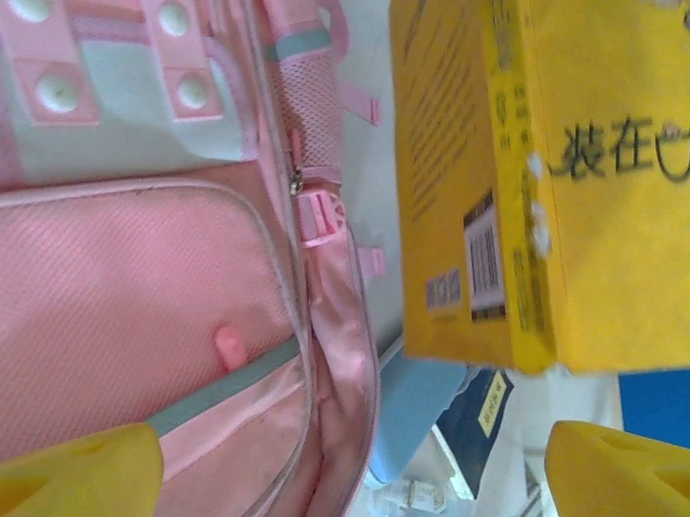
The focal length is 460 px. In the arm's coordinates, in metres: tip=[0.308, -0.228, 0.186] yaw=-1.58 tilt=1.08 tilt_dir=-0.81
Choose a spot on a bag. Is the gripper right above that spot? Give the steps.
Bag: at (168, 278)
Going straight down, the gripper lands at: (95, 418)
Offset right in the picture ≈ 0.025 m
Offset up in the picture ≈ 0.055 m
Picture right, in the arm's axes = (cos(yaw), sin(yaw)) = (cos(-1.58), sin(-1.58)) = (-0.009, -1.000)
Picture up, in the arm's axes = (-sin(yaw), cos(yaw)) = (1.000, -0.009)
Move = offset right · picture right + offset up · picture up = 0.025 · (-0.009, -1.000) + 0.055 · (1.000, -0.009) = (0.055, -0.025) m
Target = tip + move = (0.308, -0.228) + (0.055, -0.025) = (0.363, -0.253) m
Distance to move = √(0.055² + (-0.025)²) = 0.060 m
Lined up (within 0.02 m)? 0.060 ≥ 0.02, so no
